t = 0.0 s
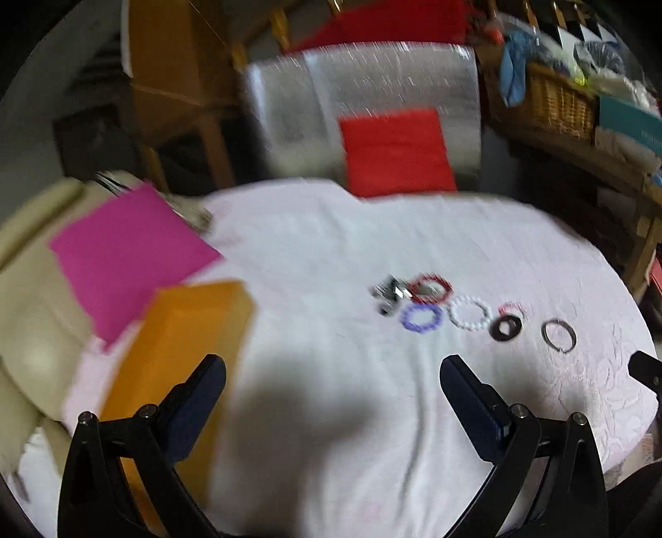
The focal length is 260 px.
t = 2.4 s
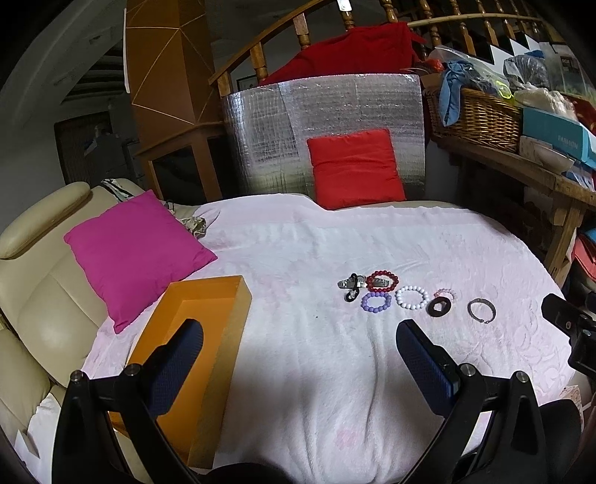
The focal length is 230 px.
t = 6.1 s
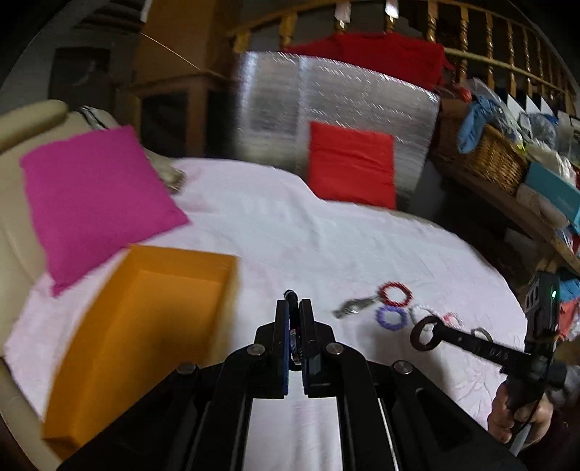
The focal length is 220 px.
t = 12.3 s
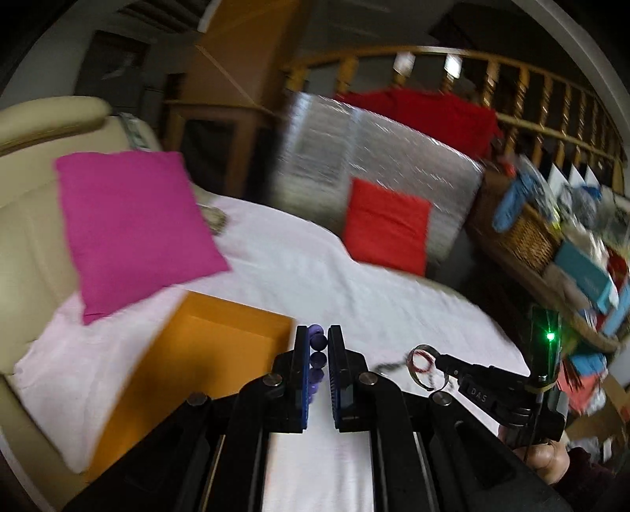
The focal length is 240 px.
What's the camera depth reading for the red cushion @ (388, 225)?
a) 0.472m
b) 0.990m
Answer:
b
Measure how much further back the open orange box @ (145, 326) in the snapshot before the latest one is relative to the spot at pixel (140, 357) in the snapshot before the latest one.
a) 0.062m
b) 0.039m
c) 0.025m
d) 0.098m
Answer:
b
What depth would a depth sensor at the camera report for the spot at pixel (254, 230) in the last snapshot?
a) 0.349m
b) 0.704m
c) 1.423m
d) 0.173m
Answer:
b
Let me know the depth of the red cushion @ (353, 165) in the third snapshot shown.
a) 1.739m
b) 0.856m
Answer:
b
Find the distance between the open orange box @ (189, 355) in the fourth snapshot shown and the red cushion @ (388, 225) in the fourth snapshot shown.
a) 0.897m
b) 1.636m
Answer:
a
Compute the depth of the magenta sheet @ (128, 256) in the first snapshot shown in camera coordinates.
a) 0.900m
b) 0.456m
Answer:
b
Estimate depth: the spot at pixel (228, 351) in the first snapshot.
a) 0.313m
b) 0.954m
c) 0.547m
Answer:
a
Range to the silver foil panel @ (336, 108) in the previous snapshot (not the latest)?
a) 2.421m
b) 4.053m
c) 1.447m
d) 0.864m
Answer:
d
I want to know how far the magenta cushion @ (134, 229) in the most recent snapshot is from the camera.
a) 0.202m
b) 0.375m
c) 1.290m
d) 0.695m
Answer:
b
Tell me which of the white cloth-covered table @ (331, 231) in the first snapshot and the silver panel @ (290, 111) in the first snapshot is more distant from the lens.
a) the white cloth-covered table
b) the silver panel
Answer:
b
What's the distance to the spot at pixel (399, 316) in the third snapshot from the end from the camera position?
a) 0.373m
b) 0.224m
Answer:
a
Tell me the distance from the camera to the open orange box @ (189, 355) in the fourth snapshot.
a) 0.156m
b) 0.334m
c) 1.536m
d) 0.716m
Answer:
b
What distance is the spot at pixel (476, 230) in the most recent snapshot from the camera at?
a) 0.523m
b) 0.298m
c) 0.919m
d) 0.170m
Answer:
c
